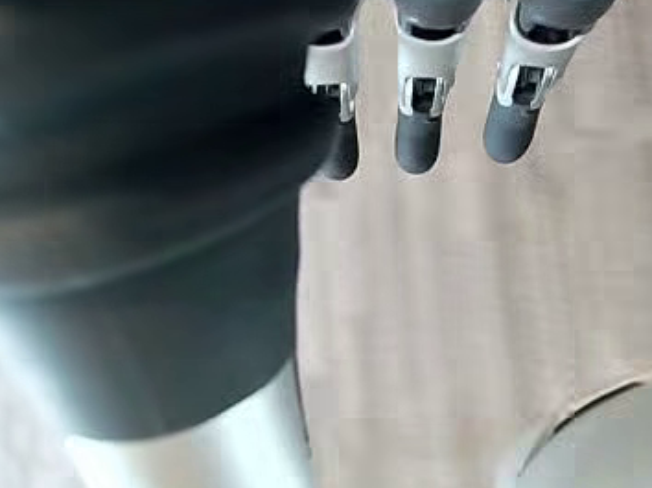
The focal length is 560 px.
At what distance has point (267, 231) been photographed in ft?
0.21

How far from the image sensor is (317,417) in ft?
2.50

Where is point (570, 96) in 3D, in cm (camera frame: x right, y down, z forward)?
(26.8, -16.1, 58.4)

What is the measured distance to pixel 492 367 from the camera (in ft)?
2.01

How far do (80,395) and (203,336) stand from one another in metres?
0.01

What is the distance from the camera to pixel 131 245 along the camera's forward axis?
54mm

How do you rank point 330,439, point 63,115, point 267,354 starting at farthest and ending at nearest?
point 330,439 > point 267,354 > point 63,115

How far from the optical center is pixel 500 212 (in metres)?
0.62

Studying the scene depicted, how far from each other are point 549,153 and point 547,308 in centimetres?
17.0

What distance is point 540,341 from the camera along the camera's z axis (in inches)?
22.79

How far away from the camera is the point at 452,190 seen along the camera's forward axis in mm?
666

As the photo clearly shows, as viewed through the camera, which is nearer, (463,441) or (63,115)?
(63,115)

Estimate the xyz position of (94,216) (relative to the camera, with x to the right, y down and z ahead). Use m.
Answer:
(-0.020, -0.002, 0.051)

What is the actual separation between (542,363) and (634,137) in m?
0.25

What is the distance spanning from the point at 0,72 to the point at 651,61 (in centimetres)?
63.0

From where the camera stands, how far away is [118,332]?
0.06 metres

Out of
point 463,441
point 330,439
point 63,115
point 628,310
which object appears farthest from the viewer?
point 330,439

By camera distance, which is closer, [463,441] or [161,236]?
[161,236]

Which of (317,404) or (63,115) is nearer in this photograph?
(63,115)

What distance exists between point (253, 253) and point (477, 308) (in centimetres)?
60.1

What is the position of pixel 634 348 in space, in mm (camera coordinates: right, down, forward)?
(301, 103, 518)

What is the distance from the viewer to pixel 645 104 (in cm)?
53.5

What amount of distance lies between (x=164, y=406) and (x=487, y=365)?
1.967ft
